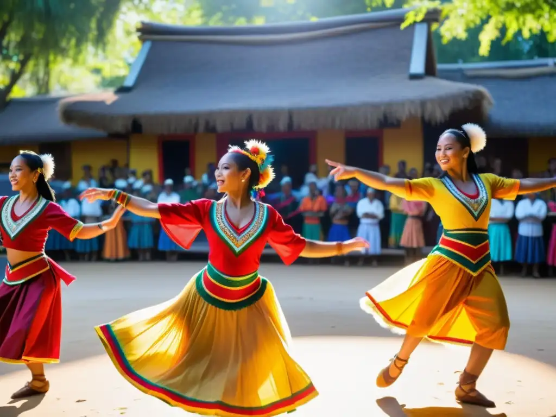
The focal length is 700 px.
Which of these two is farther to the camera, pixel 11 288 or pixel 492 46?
pixel 492 46

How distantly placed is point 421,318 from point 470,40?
21.5m

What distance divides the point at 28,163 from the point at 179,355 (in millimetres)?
1702

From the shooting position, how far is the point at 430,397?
4.36 meters

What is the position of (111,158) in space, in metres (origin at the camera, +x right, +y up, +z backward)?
(-3.88, 1.16, -16.34)

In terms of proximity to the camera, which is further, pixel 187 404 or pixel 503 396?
pixel 503 396

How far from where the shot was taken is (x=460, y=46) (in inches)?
961

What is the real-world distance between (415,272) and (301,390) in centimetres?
130

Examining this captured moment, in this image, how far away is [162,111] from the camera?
43.7 feet

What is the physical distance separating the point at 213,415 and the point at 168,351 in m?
0.43

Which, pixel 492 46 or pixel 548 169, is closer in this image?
pixel 548 169

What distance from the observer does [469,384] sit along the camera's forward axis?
427 centimetres

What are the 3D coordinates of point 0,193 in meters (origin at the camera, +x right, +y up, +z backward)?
(-6.17, 0.33, -15.60)

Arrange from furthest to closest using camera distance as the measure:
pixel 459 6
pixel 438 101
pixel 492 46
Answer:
pixel 492 46
pixel 438 101
pixel 459 6

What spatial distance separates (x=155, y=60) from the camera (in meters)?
15.9

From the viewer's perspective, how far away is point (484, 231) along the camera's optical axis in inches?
172

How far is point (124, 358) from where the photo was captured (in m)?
3.73

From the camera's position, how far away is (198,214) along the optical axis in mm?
3957

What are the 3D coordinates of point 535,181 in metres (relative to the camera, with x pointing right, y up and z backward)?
(1.70, 0.18, -4.63)

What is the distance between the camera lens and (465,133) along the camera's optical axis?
4.53m

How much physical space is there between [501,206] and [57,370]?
7606 millimetres

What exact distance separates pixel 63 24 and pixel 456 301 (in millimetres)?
16928

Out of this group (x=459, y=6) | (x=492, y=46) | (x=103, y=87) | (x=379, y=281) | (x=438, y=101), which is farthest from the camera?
(x=103, y=87)
